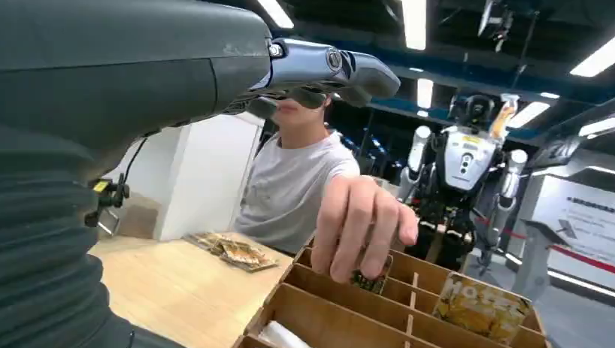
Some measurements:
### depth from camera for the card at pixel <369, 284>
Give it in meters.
0.257m.

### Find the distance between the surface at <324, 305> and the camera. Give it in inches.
9.5in.

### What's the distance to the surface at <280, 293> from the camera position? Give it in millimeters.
250mm.

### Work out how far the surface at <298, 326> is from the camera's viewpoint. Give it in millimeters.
246mm.

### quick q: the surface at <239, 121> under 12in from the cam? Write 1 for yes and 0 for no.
0

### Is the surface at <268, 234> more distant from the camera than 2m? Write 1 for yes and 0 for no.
0

